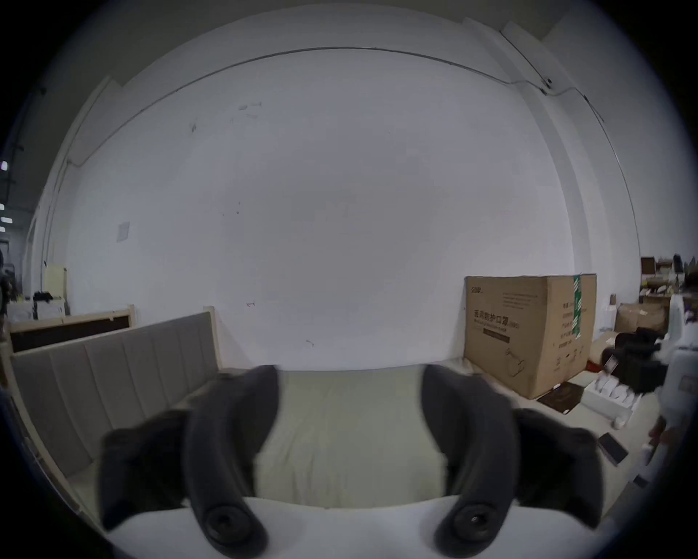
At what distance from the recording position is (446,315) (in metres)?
1.120

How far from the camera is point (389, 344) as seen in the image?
1.107m

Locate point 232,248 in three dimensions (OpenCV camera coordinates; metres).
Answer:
(-0.692, -0.188, 1.093)

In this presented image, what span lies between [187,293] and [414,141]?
178.4cm

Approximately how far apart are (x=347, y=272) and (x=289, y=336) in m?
0.479

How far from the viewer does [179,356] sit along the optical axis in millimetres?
702

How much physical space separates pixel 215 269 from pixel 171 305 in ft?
1.552

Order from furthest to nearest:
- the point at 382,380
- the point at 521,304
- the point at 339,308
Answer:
the point at 339,308, the point at 382,380, the point at 521,304

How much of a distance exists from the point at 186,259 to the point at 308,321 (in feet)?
3.031

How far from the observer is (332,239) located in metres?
1.105

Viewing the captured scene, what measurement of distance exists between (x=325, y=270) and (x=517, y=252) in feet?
4.295

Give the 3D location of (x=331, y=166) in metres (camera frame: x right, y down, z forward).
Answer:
(-0.107, -0.673, 1.106)

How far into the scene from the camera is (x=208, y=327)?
3.232ft

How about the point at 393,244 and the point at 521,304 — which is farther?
the point at 393,244

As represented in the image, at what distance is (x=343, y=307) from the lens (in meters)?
1.104

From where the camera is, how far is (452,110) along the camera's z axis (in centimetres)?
111.4

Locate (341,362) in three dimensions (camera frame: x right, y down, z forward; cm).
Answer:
(-4.4, 45.9, 109.9)

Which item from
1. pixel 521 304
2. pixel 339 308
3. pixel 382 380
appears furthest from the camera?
pixel 339 308

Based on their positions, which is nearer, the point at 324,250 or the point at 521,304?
the point at 521,304

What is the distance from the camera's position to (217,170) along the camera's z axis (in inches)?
43.11

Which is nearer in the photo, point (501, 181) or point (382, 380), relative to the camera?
point (382, 380)

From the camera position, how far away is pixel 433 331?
3.663ft

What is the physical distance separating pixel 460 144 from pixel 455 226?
25.67 inches
